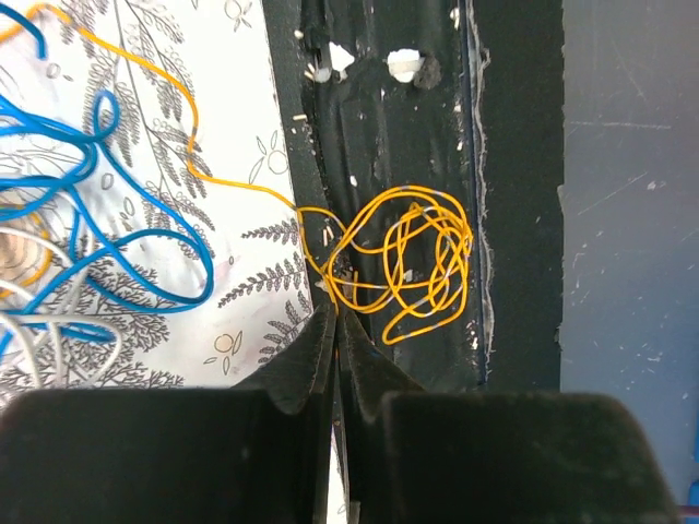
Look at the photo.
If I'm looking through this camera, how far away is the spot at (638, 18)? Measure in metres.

About 0.214 m.

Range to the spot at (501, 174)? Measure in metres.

It's 0.202 m away.

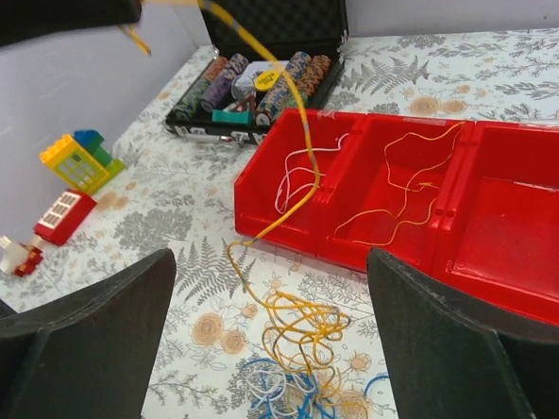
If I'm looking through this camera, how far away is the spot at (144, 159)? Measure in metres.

About 0.710 m.

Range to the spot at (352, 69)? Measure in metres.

It's 0.650 m away.

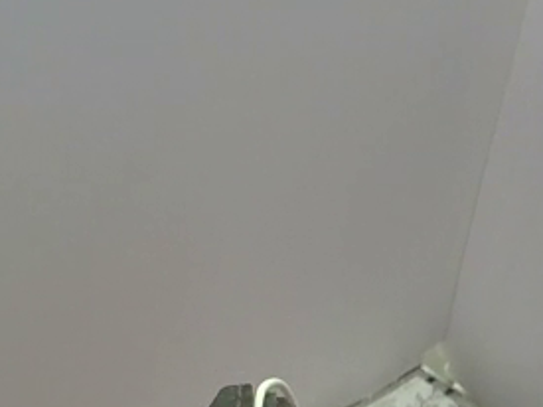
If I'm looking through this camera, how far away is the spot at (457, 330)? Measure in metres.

About 0.979 m.

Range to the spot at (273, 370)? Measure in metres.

It's 0.766 m away.

